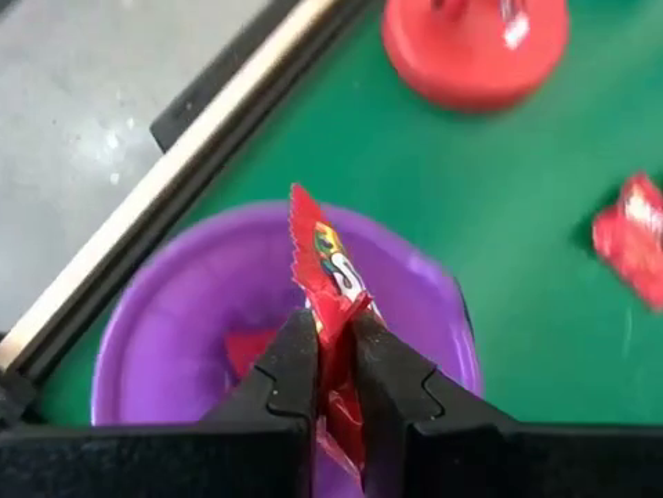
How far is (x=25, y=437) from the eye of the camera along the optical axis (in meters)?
0.033

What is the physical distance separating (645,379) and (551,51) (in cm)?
26.0

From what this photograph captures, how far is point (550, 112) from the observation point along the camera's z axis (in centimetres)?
38.6

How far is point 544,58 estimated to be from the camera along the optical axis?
14.38 inches

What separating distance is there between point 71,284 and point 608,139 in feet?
1.432

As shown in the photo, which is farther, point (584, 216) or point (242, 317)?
point (584, 216)

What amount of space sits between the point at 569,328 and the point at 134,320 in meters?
0.312

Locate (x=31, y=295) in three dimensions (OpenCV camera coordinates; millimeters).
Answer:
(-771, 119, 1074)

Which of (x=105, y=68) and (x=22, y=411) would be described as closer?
(x=22, y=411)

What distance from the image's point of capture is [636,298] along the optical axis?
36.3cm

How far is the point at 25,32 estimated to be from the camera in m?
1.210

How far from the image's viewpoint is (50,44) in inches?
47.62

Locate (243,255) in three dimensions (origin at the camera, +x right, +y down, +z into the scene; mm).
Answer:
(-47, 3, 232)

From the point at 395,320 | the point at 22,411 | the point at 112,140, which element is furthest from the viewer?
the point at 112,140

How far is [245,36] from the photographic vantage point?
2.418ft

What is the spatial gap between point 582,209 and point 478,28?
0.539 ft

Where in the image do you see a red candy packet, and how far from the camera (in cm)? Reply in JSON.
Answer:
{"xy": [328, 282], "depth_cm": 9.9}

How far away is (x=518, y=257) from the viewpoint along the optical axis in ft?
1.178
